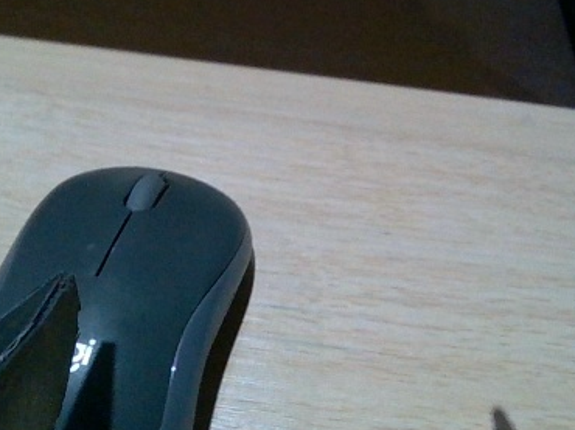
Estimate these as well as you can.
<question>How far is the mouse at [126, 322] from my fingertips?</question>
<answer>approx. 5 cm</answer>
